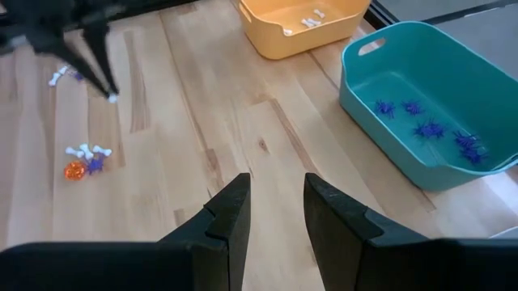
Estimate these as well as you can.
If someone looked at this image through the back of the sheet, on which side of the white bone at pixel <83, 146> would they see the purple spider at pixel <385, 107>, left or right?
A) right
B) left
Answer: B) left
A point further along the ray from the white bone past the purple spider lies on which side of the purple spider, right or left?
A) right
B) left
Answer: A) right
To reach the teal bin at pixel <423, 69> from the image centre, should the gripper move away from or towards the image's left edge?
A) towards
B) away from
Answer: B) away from
